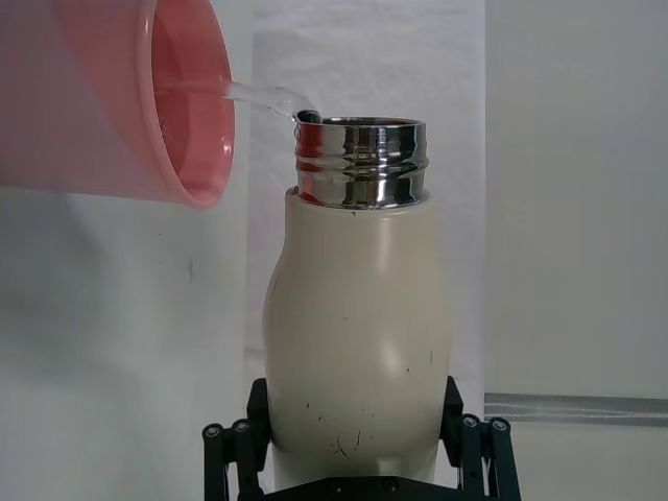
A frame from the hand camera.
<question>Where along the depth axis is the point at (160, 336), counting from the camera?</question>
<answer>About 27.6 centimeters</answer>
<question>Estimate depth: the point at (606, 164).</question>
<answer>About 74.3 centimeters</answer>
<question>What's the spatial distance between the point at (223, 61) and the point at (606, 164)?</question>
<answer>About 80.5 centimeters</answer>
<question>How far does the camera sit from the point at (582, 247)?</question>
<answer>About 75.6 centimeters</answer>
